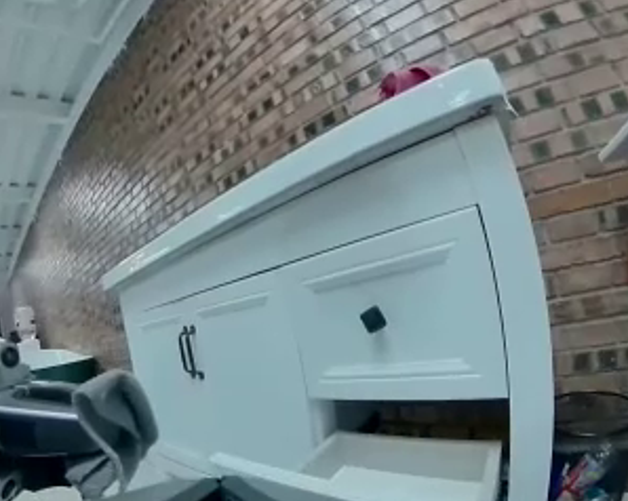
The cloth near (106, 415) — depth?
Somewhere near 12.1 cm.
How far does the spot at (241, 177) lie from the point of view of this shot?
It's about 122.2 cm away.
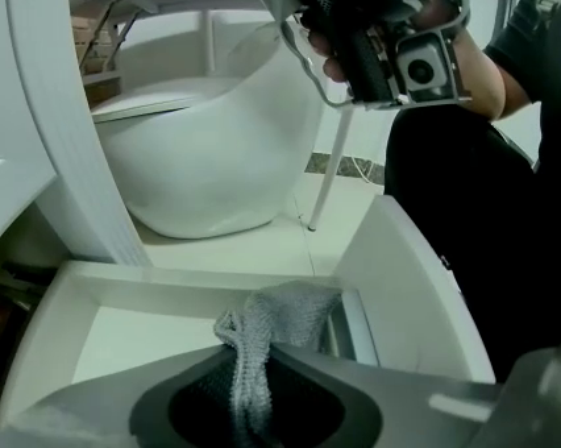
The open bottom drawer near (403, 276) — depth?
Somewhere near 9.4 cm.
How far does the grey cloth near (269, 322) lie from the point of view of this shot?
It's about 10.7 cm away.
